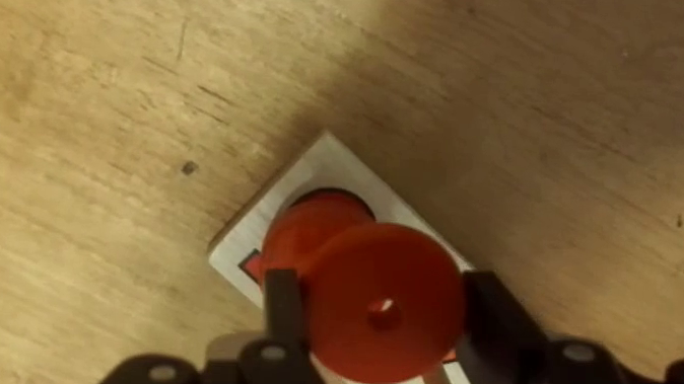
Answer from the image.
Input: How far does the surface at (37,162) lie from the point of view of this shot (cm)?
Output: Around 22.0 cm.
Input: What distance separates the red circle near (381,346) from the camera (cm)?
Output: Its depth is about 16.1 cm.
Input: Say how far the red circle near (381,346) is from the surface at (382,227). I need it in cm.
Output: approx 2.6 cm
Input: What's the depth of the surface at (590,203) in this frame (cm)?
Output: Estimated at 23.4 cm.
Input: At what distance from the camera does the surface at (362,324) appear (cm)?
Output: Around 16.0 cm.
